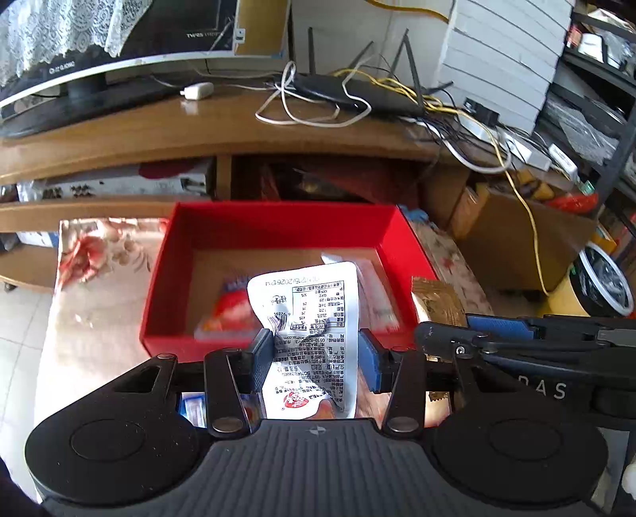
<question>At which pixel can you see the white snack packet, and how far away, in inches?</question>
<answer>314,314, 5.8 in</answer>
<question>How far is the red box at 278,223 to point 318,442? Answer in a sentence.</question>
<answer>I'd say 12.7 in.</answer>
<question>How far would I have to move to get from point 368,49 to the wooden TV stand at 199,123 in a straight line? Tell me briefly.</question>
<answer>Estimated: 19.6 in.</answer>
